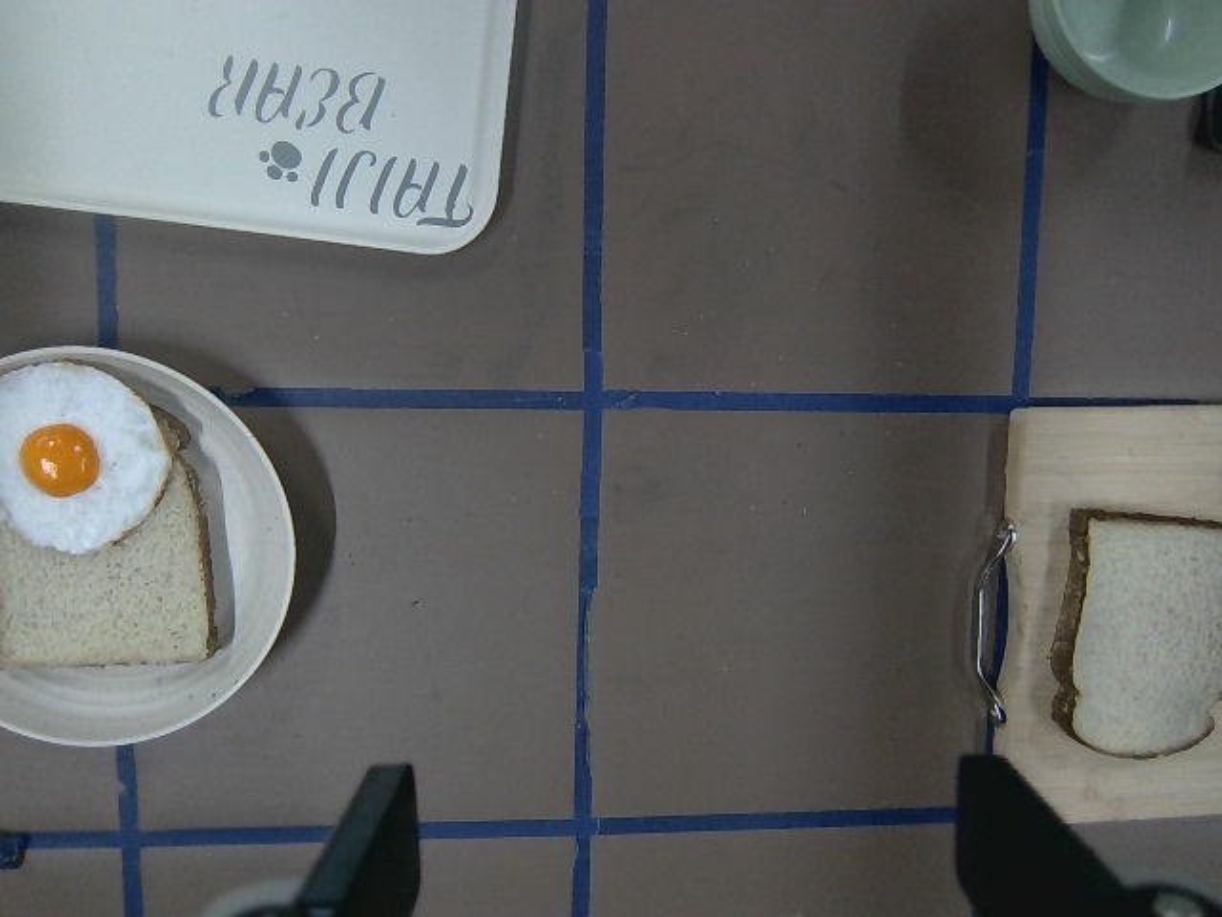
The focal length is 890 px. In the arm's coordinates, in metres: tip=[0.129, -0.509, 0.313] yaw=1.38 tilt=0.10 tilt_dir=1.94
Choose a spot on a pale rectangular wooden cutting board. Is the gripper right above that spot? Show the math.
Pale rectangular wooden cutting board: at (1152, 459)
Going straight down, the gripper lands at: (588, 534)
Error right in the image ≈ 0.309 m
Error up in the image ≈ 0.034 m
Image right, in the arm's axes = (cos(yaw), sin(yaw)) = (cos(1.38), sin(1.38)) = (0.190, 0.982)
Image up, in the arm's axes = (-sin(yaw), cos(yaw)) = (-0.982, 0.190)
Move = error right × image right + error up × image up = 0.309 × (0.190, 0.982) + 0.034 × (-0.982, 0.190) = (0.025, 0.310) m
New position = tip + move = (0.129, -0.509) + (0.025, 0.310) = (0.154, -0.199) m
Distance to move = √(0.025² + 0.310²) = 0.311 m
Lined up (within 0.02 m)? 0.311 ≥ 0.02, so no
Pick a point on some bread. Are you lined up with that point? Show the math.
Bread: at (1138, 629)
Going straight down, the gripper lands at: (588, 534)
Error right in the image ≈ 0.297 m
Error up in the image ≈ -0.058 m
Image right, in the arm's axes = (cos(yaw), sin(yaw)) = (cos(1.38), sin(1.38)) = (0.190, 0.982)
Image up, in the arm's axes = (-sin(yaw), cos(yaw)) = (-0.982, 0.190)
Move = error right × image right + error up × image up = 0.297 × (0.190, 0.982) + (-0.058) × (-0.982, 0.190) = (0.113, 0.281) m
New position = tip + move = (0.129, -0.509) + (0.113, 0.281) = (0.242, -0.228) m
Distance to move = √(0.113² + 0.281²) = 0.303 m
Lined up (within 0.02 m)? 0.303 ≥ 0.02, so no
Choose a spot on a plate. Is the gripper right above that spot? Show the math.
Plate: at (107, 705)
Going straight down, the gripper lands at: (588, 534)
Error right in the image ≈ -0.249 m
Error up in the image ≈ -0.081 m
Image right, in the arm's axes = (cos(yaw), sin(yaw)) = (cos(1.38), sin(1.38)) = (0.190, 0.982)
Image up, in the arm's axes = (-sin(yaw), cos(yaw)) = (-0.982, 0.190)
Move = error right × image right + error up × image up = -0.249 × (0.190, 0.982) + (-0.081) × (-0.982, 0.190) = (0.032, -0.260) m
New position = tip + move = (0.129, -0.509) + (0.032, -0.260) = (0.161, -0.769) m
Distance to move = √(0.032² + (-0.260)²) = 0.262 m
Lined up (within 0.02 m)? 0.262 ≥ 0.02, so no
